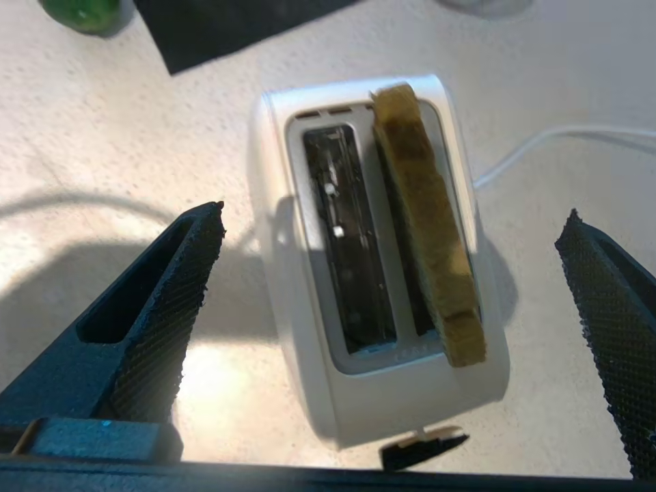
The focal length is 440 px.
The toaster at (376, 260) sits 10 in from the camera.
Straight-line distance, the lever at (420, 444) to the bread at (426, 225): 6 in.
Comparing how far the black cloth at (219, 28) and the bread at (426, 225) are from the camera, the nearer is the bread.
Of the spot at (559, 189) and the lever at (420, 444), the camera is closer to the lever at (420, 444).
